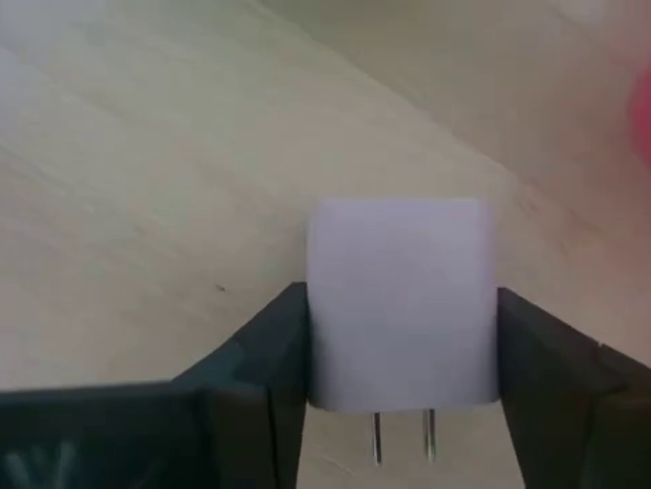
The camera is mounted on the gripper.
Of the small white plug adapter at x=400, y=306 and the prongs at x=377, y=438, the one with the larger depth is the prongs.
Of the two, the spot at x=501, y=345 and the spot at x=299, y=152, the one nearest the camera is the spot at x=501, y=345.
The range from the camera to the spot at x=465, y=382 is 8.9 cm.
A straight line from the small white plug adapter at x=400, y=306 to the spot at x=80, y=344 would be 8.1 cm long.
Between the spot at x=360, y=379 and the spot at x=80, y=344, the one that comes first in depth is the spot at x=360, y=379.
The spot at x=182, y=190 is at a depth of 11.7 cm.
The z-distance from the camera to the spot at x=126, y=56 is 11.9 cm.
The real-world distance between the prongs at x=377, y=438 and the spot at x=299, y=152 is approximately 7.6 cm.
